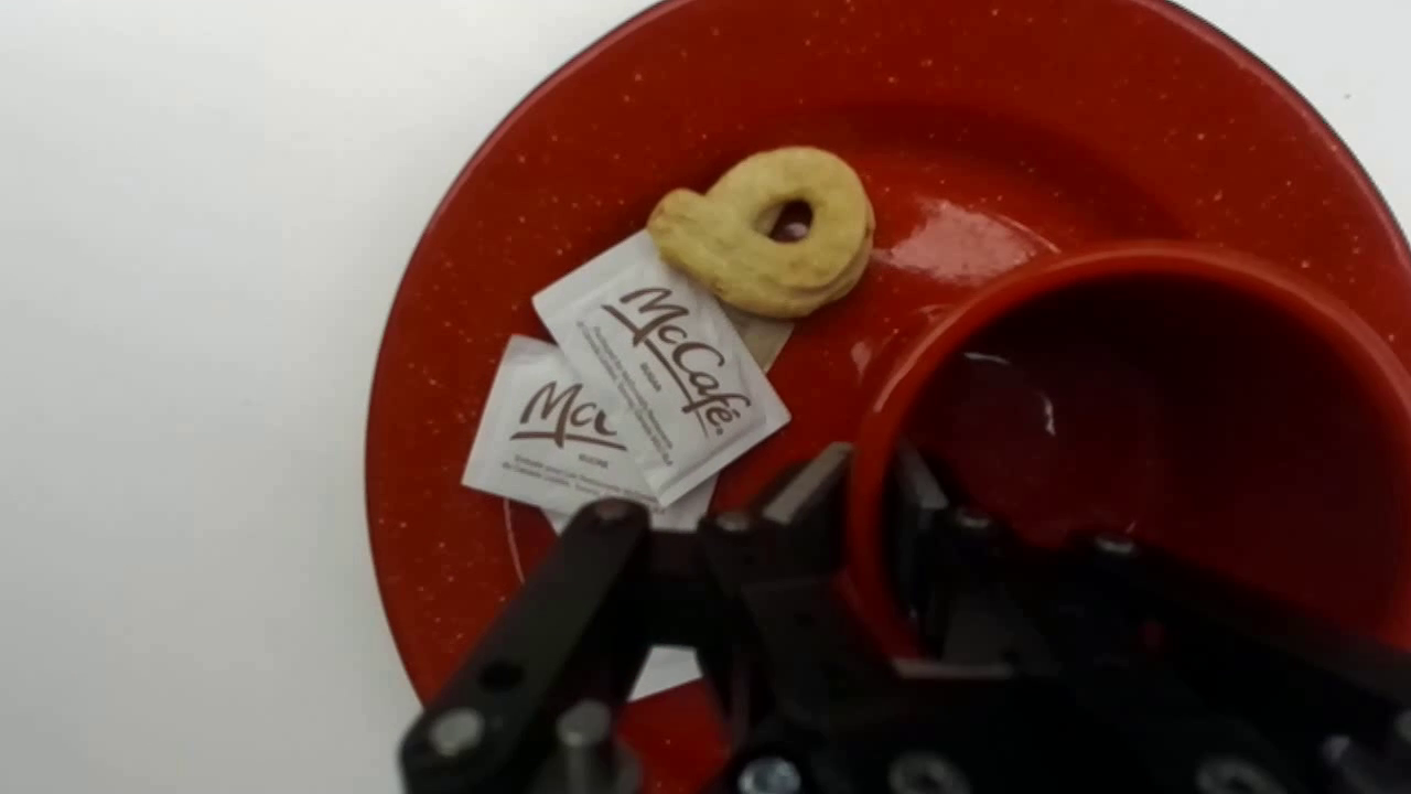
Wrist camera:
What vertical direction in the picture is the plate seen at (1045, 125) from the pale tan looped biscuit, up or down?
up

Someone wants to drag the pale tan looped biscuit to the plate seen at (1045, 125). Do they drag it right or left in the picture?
right

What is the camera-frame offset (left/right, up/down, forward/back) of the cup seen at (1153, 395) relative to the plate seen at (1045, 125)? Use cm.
2.7 to the right; 6.6 down; 0.2 forward

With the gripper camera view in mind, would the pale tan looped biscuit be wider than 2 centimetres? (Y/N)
Y

